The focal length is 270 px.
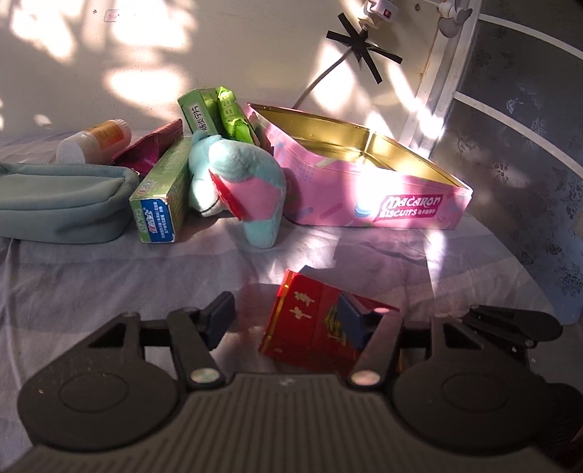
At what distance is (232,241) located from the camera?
0.218m

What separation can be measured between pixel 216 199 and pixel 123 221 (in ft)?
0.255

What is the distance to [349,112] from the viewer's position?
1.952 feet

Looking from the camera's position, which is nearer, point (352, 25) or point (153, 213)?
point (153, 213)

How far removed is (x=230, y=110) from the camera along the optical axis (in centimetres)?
26.2

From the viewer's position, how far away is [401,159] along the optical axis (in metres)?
0.501

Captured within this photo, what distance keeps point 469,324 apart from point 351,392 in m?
0.160

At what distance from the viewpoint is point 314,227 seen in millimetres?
269

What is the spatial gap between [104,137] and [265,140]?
7.65 inches

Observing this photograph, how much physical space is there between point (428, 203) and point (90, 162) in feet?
1.288

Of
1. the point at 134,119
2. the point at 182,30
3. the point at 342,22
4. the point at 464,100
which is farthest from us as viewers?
the point at 464,100

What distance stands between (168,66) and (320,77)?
309 mm

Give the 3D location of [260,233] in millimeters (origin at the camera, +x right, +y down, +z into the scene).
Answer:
(-25, -2, 215)

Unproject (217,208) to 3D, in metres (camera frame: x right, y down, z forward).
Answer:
(-0.059, -0.023, 0.215)

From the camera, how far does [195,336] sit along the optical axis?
0.081 m

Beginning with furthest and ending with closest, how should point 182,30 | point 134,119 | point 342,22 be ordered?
point 342,22, point 134,119, point 182,30

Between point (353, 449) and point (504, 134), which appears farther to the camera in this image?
point (504, 134)

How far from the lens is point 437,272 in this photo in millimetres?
270

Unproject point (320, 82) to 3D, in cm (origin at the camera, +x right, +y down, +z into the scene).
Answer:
(6.4, -32.8, 51.6)

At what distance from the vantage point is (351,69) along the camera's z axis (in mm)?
521

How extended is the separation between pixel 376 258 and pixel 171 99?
43.1 cm

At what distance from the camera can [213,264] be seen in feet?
0.627

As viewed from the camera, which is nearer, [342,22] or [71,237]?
[71,237]
